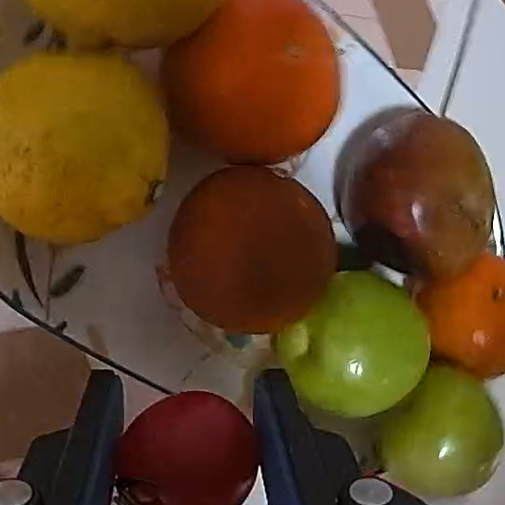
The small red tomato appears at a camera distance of 0.104 meters.
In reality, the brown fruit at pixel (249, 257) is 0.053 meters wide.
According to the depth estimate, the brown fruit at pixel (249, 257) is 0.170 meters from the camera.
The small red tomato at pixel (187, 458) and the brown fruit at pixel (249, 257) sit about 0.077 meters from each other.
